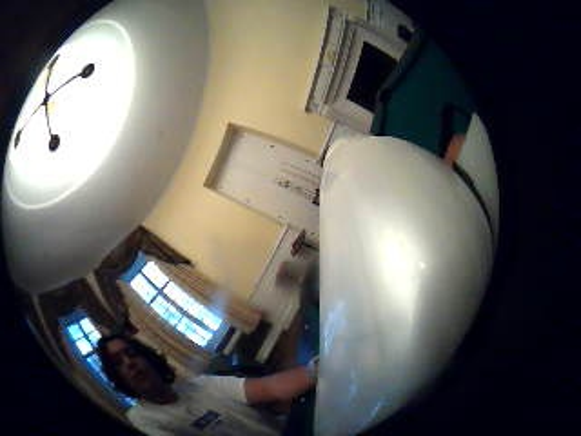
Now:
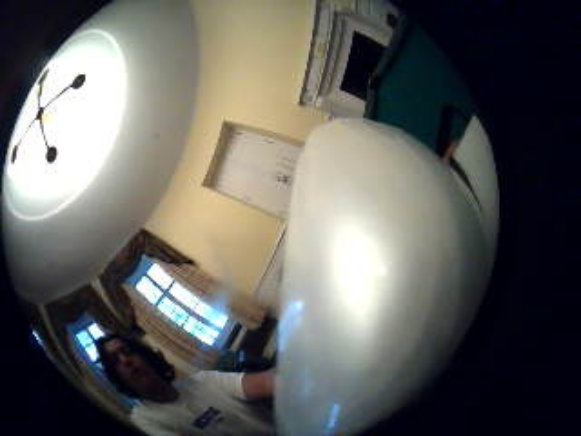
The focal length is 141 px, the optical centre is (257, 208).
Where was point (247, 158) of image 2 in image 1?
[250, 162]
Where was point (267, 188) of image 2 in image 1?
[268, 191]
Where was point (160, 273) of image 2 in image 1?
[155, 271]
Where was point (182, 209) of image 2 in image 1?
[181, 209]
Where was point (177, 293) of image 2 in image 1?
[171, 292]
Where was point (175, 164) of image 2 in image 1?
[177, 163]
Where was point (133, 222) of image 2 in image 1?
[131, 218]
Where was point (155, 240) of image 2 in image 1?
[152, 238]
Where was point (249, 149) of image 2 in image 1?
[252, 153]
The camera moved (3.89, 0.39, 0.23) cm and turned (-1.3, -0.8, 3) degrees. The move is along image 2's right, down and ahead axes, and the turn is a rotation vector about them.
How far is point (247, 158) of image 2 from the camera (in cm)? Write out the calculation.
Match in image 1: (250, 162)
Lens distortion: small
With the camera's turn undone = (250, 162) rotated by (1.3, 0.8, -3) degrees = (249, 159)
Shift in x = 249 - 247 = 2 px, too small to triangulate
Depth by eye ≈ 289.7 cm
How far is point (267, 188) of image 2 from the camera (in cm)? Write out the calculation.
Match in image 1: (268, 191)
Lens distortion: small
With the camera's turn undone = (268, 191) rotated by (1.3, 0.8, -3) degrees = (269, 187)
Shift in x = 269 - 267 = 2 px, too small to triangulate
Depth by eye ≈ 277.1 cm
